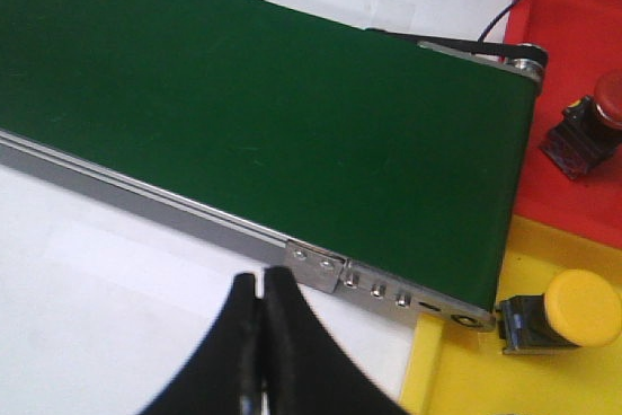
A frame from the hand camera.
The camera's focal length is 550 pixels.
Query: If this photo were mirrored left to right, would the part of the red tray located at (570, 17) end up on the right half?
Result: no
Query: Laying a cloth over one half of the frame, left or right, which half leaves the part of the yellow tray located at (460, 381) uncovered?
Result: left
